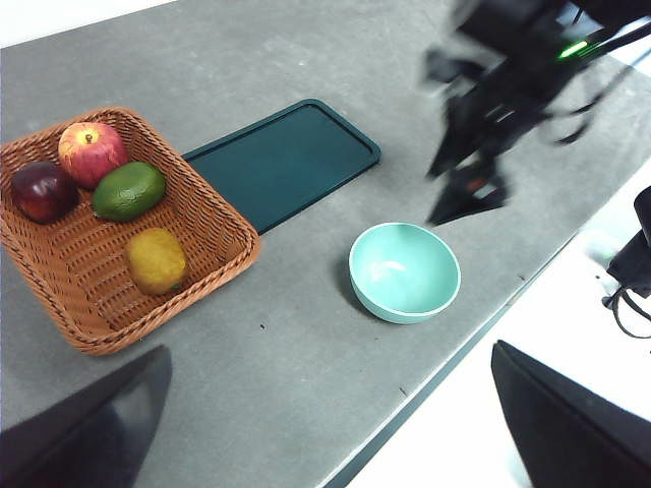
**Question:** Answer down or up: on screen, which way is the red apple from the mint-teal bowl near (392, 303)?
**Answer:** up

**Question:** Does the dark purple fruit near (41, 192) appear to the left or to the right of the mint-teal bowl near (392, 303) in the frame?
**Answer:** left

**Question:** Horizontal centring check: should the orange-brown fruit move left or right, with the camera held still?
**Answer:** right

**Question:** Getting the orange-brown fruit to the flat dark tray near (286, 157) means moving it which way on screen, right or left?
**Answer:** right

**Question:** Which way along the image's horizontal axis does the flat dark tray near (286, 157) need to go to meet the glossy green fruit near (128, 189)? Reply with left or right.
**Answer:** left

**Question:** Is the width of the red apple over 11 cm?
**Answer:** no

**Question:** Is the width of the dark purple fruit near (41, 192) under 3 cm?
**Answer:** no

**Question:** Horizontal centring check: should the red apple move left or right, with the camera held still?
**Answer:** right

